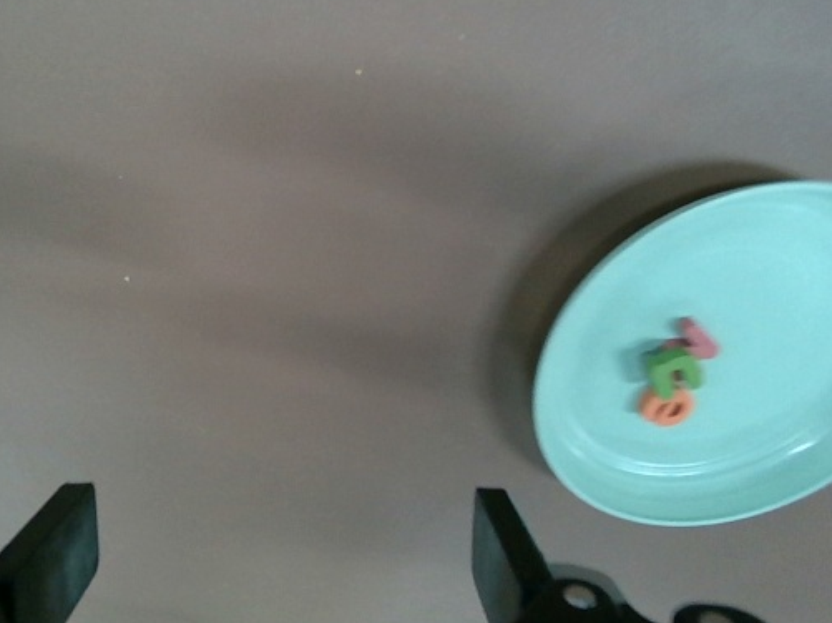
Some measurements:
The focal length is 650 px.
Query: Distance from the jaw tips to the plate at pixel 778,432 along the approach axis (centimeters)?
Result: For the fingertips to be even with the plate at pixel 778,432, the arm must advance 17.8 cm.
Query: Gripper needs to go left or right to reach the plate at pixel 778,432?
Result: Horizontally, the plate at pixel 778,432 is offset from the gripper to the right.
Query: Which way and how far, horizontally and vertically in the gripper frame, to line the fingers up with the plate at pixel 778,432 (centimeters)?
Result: The alignment correction needed for the plate at pixel 778,432 in gripper coordinates is 25.7 cm right and 5.2 cm down.
